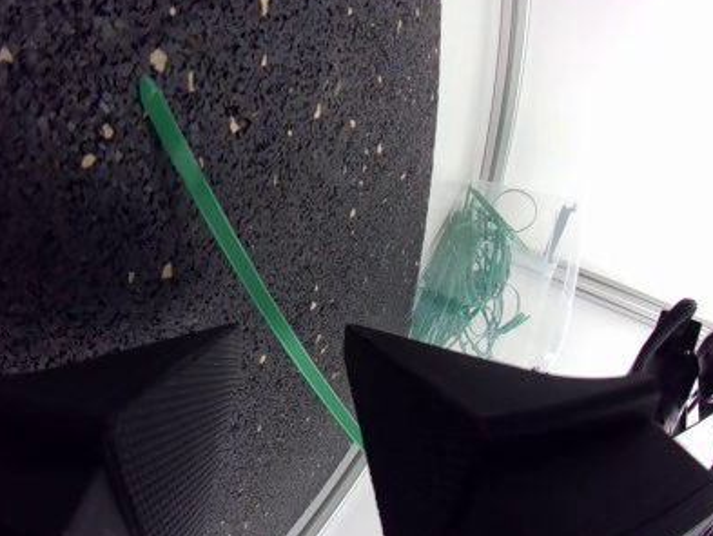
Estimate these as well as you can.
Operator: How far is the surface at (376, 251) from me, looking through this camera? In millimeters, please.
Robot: Around 263 millimeters.
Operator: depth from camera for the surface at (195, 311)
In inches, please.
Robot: Around 4.8 inches.
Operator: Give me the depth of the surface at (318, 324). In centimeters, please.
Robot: Around 22.0 centimeters.
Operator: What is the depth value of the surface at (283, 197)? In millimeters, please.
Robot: Around 143 millimeters.
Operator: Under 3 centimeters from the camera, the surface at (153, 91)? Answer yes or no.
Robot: No.
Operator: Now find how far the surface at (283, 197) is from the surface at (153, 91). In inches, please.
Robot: Around 2.8 inches.
